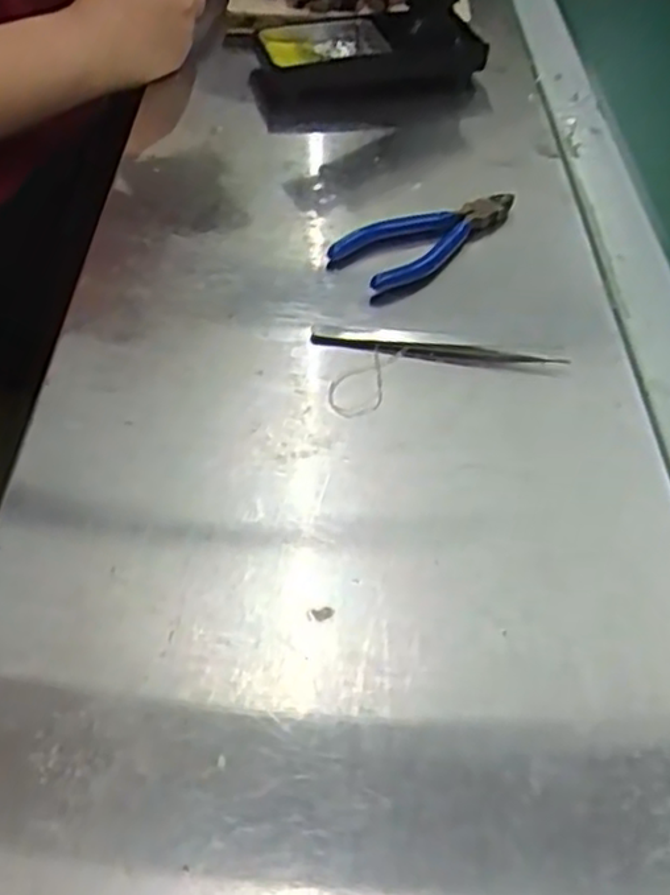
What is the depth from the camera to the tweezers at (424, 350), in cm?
44.6
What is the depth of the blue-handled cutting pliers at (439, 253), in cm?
51.1
